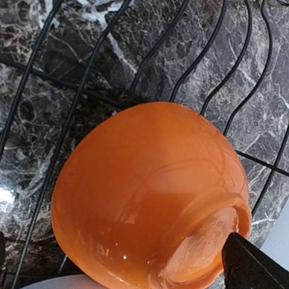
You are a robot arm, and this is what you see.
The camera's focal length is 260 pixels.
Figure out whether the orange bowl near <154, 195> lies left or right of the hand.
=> Should be right.
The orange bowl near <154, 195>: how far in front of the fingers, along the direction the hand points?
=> Approx. 0.014 metres.
